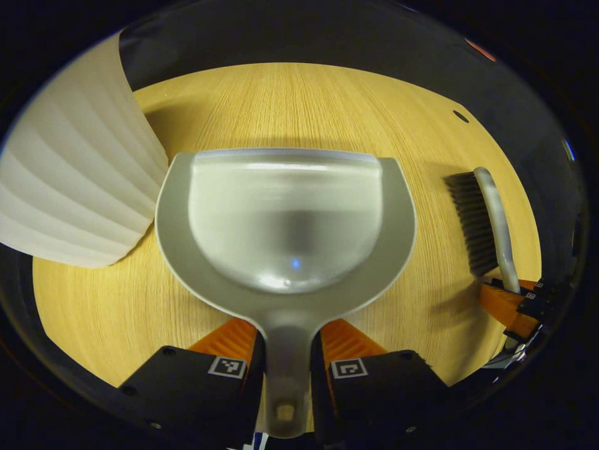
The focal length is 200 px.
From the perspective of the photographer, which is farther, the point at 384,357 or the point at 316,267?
the point at 316,267

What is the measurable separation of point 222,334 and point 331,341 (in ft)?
0.199

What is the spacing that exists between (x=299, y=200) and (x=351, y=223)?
0.049 m

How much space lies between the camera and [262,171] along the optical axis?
0.166 meters

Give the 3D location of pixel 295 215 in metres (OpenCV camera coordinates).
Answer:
(-0.003, -0.009, 0.166)

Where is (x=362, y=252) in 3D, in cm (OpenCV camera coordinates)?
(5.4, 2.6, 16.1)

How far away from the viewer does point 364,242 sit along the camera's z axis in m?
0.163

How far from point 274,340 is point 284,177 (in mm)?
141

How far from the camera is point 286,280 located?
0.150 meters

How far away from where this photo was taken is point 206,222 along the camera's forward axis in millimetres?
157

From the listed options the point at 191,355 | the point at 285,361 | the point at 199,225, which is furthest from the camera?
the point at 199,225

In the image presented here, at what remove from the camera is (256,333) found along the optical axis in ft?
0.317

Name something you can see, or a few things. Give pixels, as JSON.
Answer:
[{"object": "table", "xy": [273, 106]}, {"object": "bin", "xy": [73, 175]}]

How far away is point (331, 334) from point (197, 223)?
0.141 meters

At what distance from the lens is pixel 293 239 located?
16.2cm

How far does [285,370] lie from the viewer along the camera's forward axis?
88 millimetres

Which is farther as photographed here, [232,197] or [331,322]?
[232,197]

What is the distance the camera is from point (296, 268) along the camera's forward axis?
0.509 feet
